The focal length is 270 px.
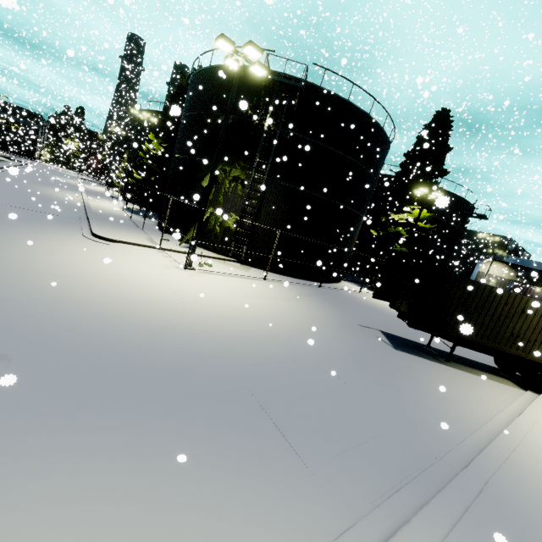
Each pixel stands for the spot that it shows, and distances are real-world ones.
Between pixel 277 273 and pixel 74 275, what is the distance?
12.5 meters

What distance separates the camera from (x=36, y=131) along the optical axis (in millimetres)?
66375

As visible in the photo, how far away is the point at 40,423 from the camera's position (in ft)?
12.5

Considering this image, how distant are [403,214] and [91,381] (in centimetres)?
2795

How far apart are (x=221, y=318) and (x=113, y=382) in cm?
441

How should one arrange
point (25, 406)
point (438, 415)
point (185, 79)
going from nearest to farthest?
point (25, 406), point (438, 415), point (185, 79)

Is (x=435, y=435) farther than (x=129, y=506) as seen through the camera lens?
Yes

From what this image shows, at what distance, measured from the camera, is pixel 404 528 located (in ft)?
11.8

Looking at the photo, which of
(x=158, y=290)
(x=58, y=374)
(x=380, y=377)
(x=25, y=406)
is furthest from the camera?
(x=158, y=290)

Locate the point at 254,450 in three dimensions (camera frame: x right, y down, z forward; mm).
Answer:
(-272, 2946, 4457)

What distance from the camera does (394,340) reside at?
12867 millimetres

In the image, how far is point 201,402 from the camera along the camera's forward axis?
5.14 meters

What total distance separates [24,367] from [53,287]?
12.6ft

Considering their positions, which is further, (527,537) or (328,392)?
(328,392)

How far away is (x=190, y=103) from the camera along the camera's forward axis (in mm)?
20453

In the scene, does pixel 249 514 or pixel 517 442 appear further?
pixel 517 442

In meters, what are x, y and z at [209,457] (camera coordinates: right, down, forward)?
(-0.93, 2.82, 4.09)

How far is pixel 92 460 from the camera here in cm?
355

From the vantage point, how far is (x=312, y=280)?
820 inches

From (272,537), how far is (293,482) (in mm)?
859

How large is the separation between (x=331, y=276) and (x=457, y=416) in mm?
15054

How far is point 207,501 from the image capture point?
3.48 metres

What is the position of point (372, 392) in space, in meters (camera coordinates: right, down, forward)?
(2.78, 3.34, 7.46)
